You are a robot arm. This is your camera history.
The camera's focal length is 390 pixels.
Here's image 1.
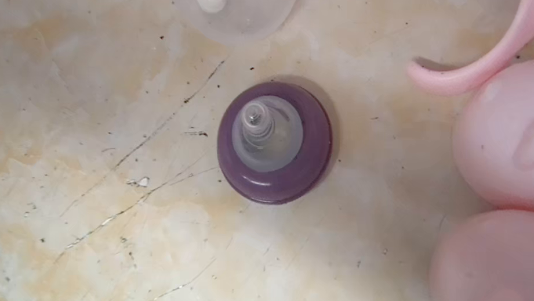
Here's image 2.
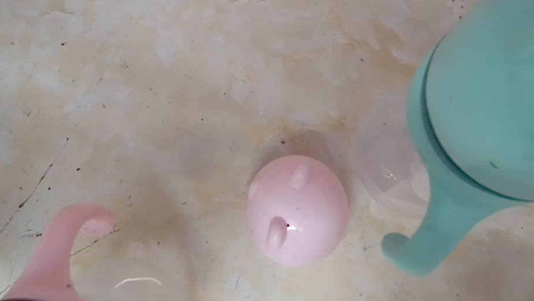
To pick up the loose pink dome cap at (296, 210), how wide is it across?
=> 62 mm
